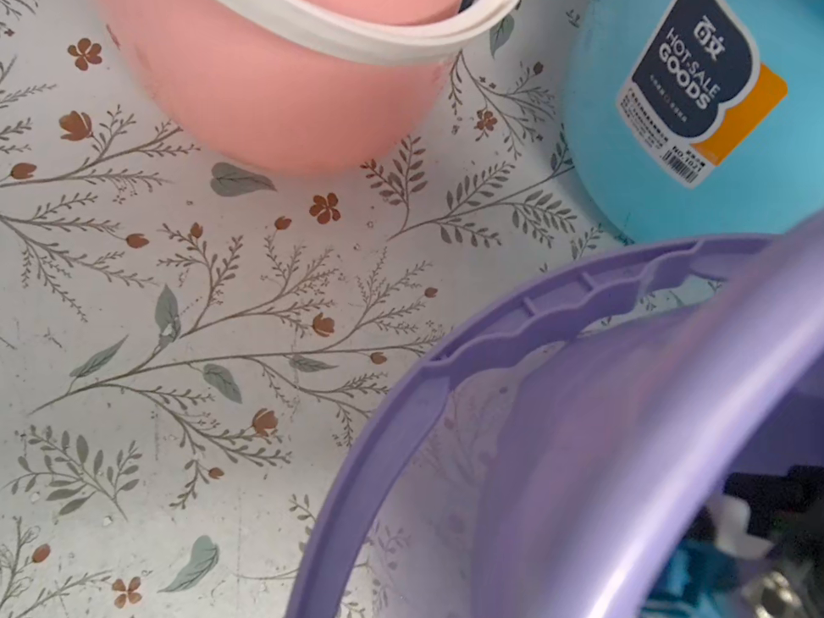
How wide is the navy sticker at (699,62), so I know how far to open the claw? [mm]
A grasp on the navy sticker at (699,62) requires a jaw opening of about 44 millimeters.

So how far away from us is the navy sticker at (699,62) in this picture? [mm]
From the look of it, the navy sticker at (699,62) is 209 millimeters from the camera.

